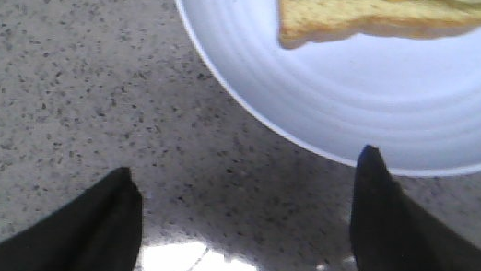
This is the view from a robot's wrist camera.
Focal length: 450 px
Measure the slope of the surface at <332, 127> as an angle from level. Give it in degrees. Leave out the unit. 46
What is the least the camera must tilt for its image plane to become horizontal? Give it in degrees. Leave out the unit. 9
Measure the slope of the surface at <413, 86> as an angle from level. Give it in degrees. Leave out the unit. 2
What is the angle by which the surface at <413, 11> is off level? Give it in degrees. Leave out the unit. 11
